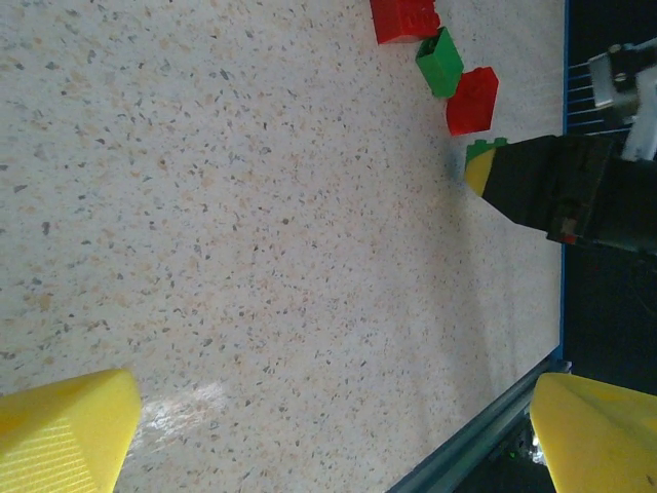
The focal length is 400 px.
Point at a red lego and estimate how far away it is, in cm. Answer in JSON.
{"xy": [470, 107], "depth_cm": 32.5}
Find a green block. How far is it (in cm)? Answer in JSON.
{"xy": [438, 61], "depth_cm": 28.8}
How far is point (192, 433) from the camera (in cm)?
17.1
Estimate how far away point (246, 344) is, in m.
0.191
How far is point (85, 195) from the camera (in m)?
0.140
